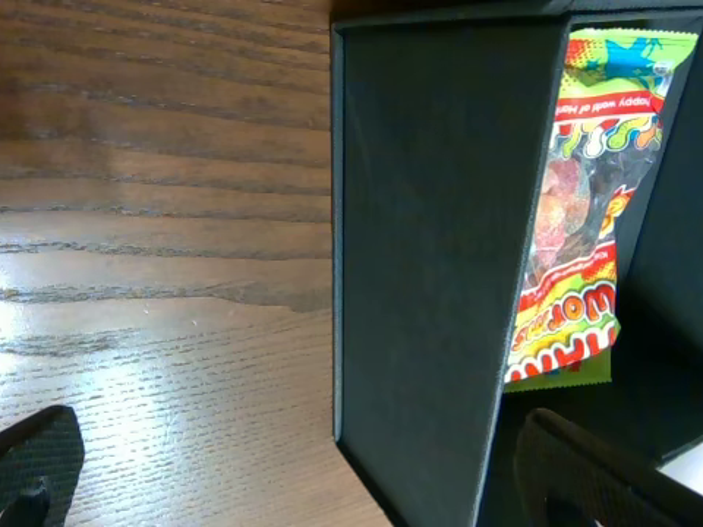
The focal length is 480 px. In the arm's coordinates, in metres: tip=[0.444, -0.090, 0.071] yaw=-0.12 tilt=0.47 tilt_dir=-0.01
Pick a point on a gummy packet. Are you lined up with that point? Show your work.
Gummy packet: at (621, 60)
Going straight down, the gripper lands at: (186, 278)
Offset right in the image ≈ 0.165 m
Offset up in the image ≈ 0.070 m
Image right, in the arm's axes = (cos(yaw), sin(yaw)) = (cos(-0.12), sin(-0.12)) = (0.993, -0.120)
Image up, in the arm's axes = (-sin(yaw), cos(yaw)) = (0.120, 0.993)
Move = offset right × image right + offset up × image up = 0.165 × (0.993, -0.120) + 0.070 × (0.120, 0.993) = (0.172, 0.050) m
Goal = tip + move = (0.444, -0.090) + (0.172, 0.050) = (0.616, -0.040) m
Distance to move = √(0.172² + 0.050²) = 0.179 m
Lined up (within 0.02 m)? 0.179 ≥ 0.02, so no
